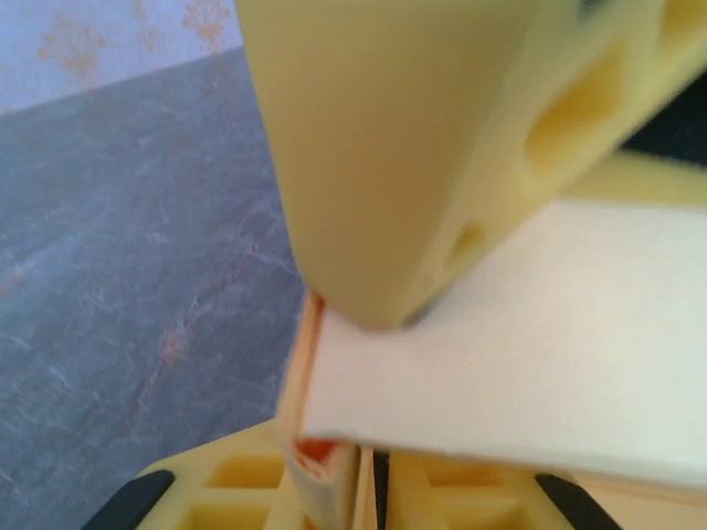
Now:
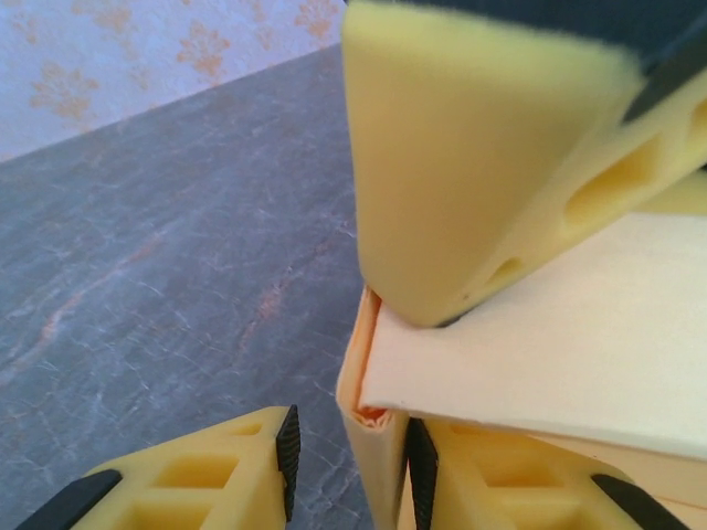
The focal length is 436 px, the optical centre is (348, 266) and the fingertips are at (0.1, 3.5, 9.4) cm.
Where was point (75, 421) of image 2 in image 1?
out of view
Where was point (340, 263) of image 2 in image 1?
[255, 292]
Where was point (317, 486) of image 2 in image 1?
out of view
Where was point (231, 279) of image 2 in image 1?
[122, 320]
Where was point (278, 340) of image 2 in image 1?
[188, 392]
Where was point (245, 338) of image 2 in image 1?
[145, 394]
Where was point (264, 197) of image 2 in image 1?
[158, 217]
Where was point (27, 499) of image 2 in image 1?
out of view
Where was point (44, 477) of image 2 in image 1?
out of view
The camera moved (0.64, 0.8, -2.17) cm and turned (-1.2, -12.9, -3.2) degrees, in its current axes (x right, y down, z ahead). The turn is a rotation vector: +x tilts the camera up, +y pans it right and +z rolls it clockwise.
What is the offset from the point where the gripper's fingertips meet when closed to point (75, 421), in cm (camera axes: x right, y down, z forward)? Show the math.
Match in image 1: out of view, so can't triangulate
Depth ~ 17.3 cm
Right of the camera ~ -11.0 cm
Down from the camera ~ 6.2 cm
Offset = (right, down, depth) - fingertips = (-11.0, 6.2, 17.3) - (0.1, 3.5, 9.4) = (-11.1, 2.7, 7.9) cm
Between the fingers? no
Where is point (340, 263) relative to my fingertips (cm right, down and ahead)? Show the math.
Match in image 1: (255, 292)
Lens distortion: small
Without the rotation = (255, 292) rotated by (1.2, 12.9, 3.2) degrees = (354, 280)
Parallax in y = 280 - 263 = 17 px
Pixels from centre = 280 - 266 = 14 px
Depth = (focal length * move down - pixels from centre * move ahead) / parallax = (436 * 0.8 - 14 * (-2.17)) / 17 = (348.8 - (-30.38)) / 17 = 379.18 / 17 = 22.3 cm
Right of the camera = (x - centre x) * depth / focal length = (340 - 348) * 22.3 / 436 = -0.4 cm
Down from the camera = (y - centre y) * depth / focal length = (263 - 266) * 22.3 / 436 = -0.2 cm
Offset = (right, down, depth) - fingertips = (-0.4, -0.2, 22.3) - (0.1, 3.5, 9.4) = (-0.5, -3.7, 12.9) cm
Between the fingers? no
